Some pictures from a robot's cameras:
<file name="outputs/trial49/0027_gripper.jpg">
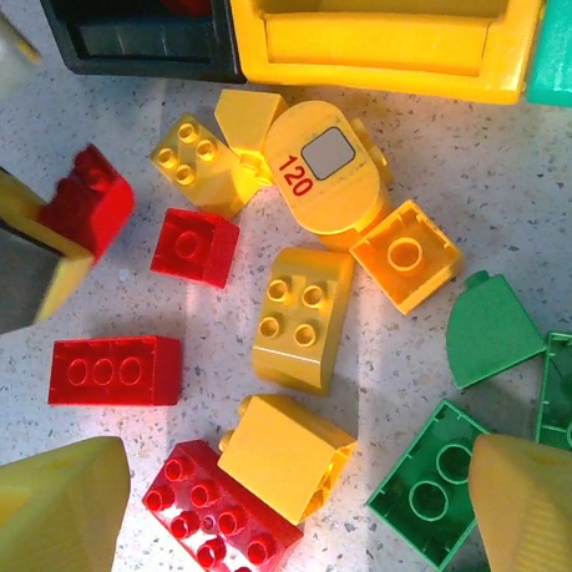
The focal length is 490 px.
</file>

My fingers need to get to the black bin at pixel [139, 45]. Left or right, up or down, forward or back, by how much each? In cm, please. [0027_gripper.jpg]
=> Left by 8.0 cm, up by 7.0 cm and forward by 20.7 cm.
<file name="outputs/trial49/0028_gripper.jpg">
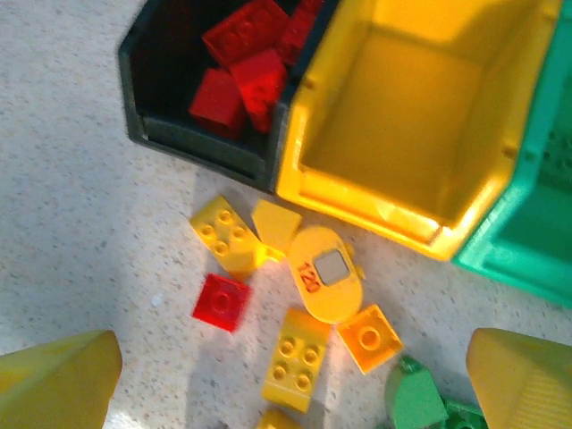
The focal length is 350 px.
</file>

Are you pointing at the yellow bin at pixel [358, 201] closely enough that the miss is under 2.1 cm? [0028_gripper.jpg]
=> No.
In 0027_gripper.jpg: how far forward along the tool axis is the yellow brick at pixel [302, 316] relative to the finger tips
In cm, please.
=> Approximately 10.7 cm.
